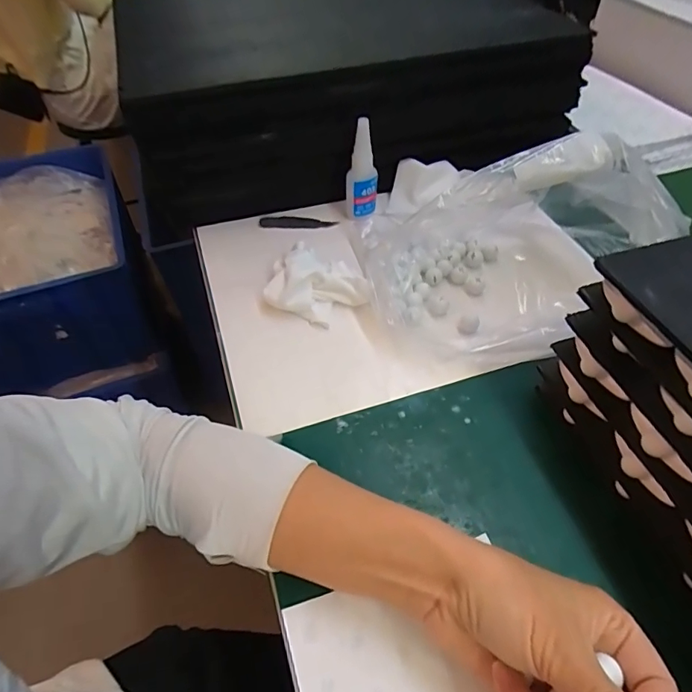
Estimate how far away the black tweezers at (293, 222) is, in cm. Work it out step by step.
Opposite edges: (258, 222), (337, 222)
True span parallel to the image plane ≈ 8.4 cm
Apparent span = 337 - 258 = 79 px
Focal length ≈ 480 px
Depth = focal length * true span / apparent span = 480 * 8.4 / 79 = 51.0 cm
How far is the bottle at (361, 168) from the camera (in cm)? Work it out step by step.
Opposite edges: (361, 116), (361, 218)
True span parallel to the image plane ≈ 10.3 cm
Apparent span = 218 - 116 = 102 px
Depth = focal length * true span / apparent span = 480 * 10.3 / 102 = 48.5 cm
